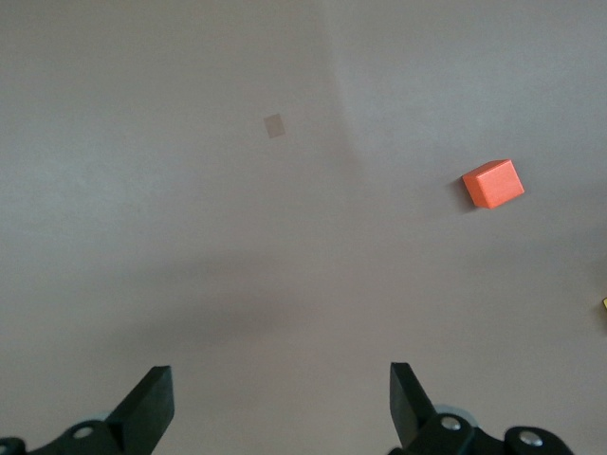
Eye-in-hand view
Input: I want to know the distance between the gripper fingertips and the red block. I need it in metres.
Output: 0.416m
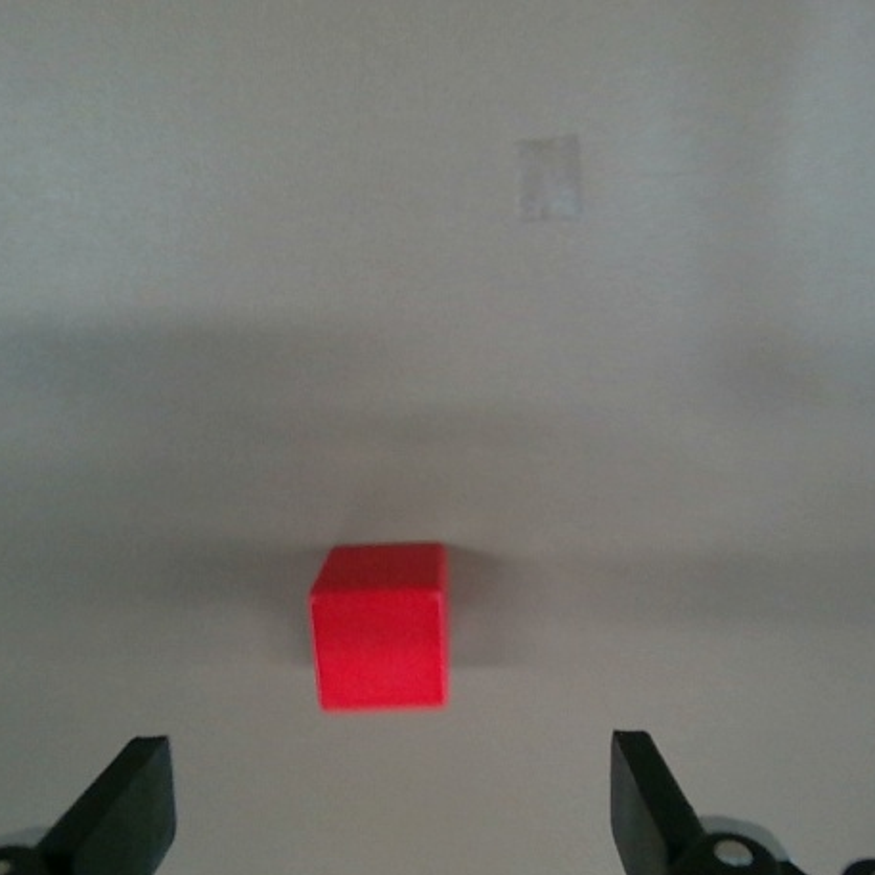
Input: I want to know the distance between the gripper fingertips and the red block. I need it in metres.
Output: 0.107m
